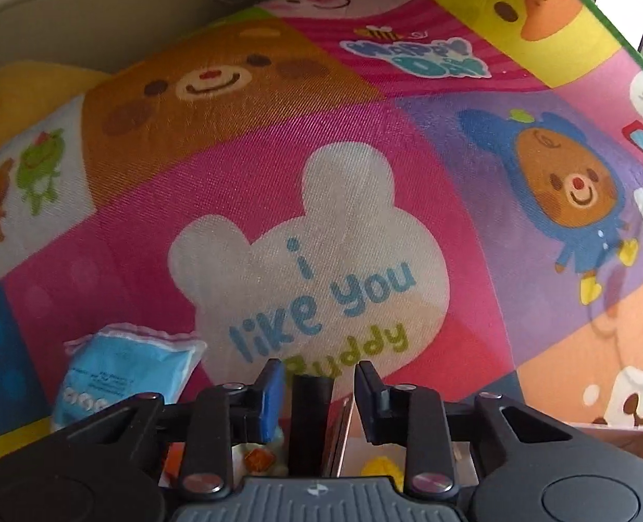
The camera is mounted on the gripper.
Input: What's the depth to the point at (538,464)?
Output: 0.054 m.
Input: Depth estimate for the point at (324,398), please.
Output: 0.196 m.
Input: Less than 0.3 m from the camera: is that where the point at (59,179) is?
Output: Yes.
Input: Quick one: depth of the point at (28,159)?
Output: 0.217 m.
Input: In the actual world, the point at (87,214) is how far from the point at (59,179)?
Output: 0.039 m.
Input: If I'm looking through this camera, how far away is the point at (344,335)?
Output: 0.217 m.
